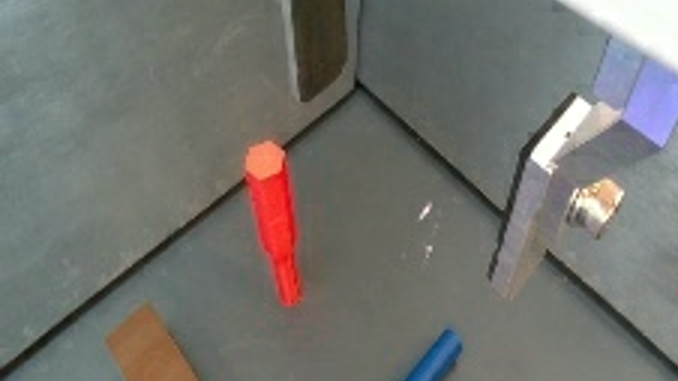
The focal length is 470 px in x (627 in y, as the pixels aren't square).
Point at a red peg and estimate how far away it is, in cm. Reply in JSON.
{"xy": [268, 175], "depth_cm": 25.2}
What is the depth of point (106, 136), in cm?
32.4
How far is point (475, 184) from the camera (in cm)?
37.6
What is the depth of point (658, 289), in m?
0.31
